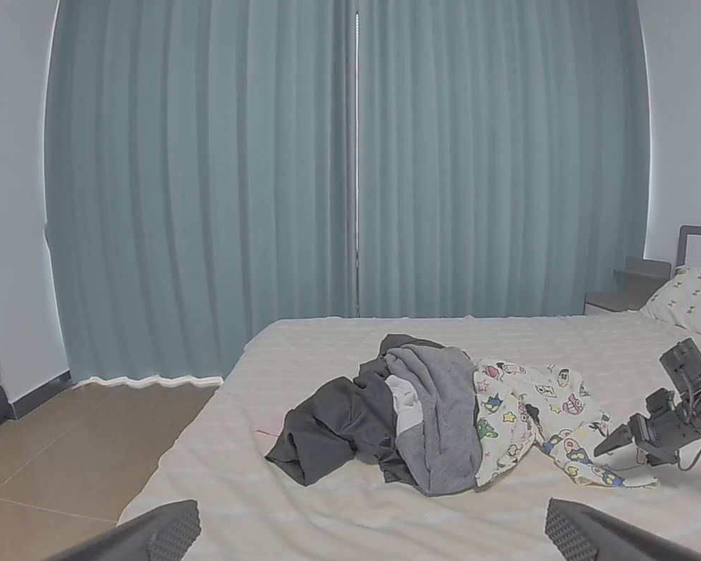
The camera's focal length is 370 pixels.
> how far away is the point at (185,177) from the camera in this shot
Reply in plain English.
Looking through the camera, the point at (185,177) is about 5.5 feet away.
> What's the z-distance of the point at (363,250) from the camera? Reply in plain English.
Relative to the camera, the point at (363,250) sits at a depth of 5.7 feet.
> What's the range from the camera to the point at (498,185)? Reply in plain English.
From the viewpoint of this photo, the point at (498,185) is 5.6 feet away.
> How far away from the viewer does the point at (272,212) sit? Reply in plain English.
The scene depth at the point at (272,212) is 5.6 feet.
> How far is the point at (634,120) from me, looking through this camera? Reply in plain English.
From the viewpoint of this photo, the point at (634,120) is 5.5 feet away.
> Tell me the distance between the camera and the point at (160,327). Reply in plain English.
The point at (160,327) appears at a camera distance of 5.9 feet.
